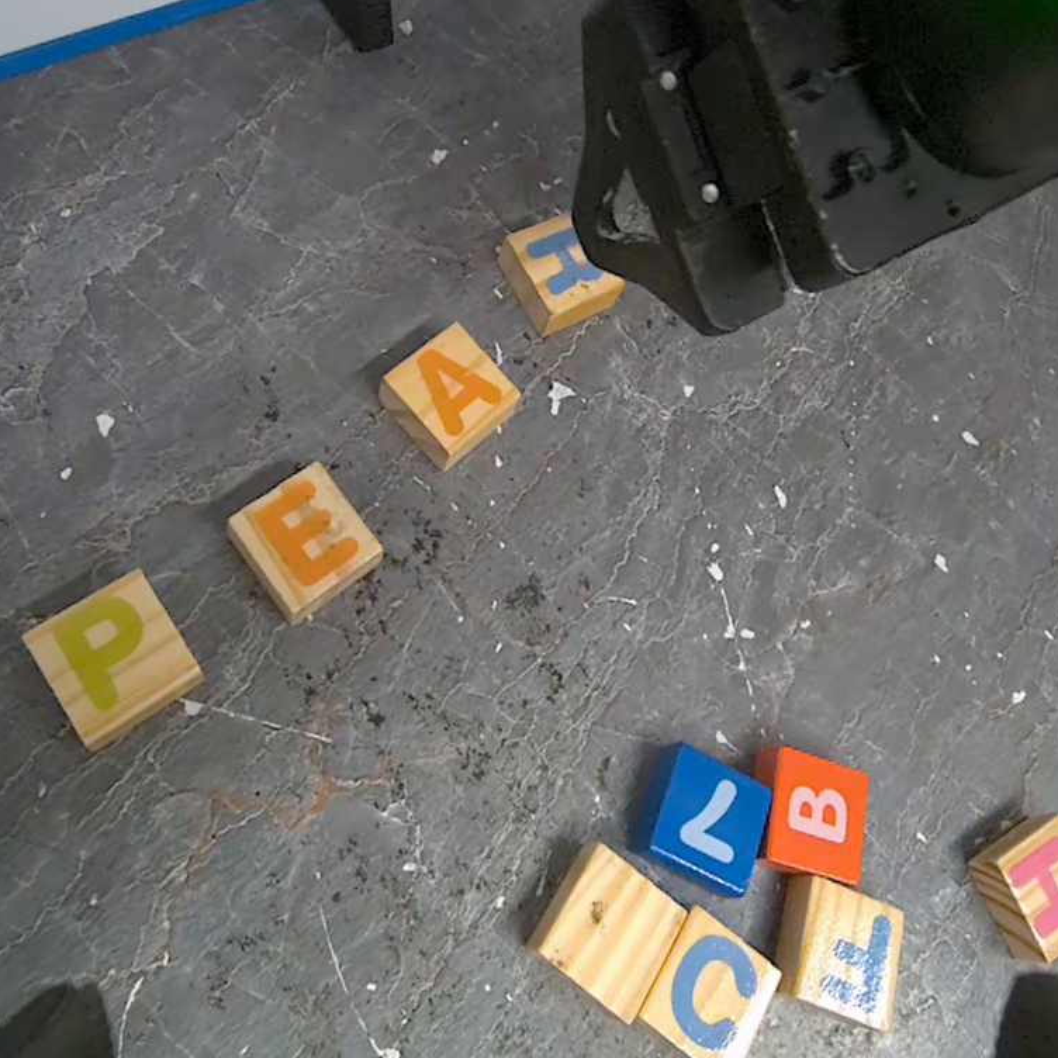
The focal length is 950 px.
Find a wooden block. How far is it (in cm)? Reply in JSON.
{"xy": [113, 653], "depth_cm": 22.8}
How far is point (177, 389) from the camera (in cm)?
26.8
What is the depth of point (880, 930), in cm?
25.7
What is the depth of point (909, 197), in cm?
17.6
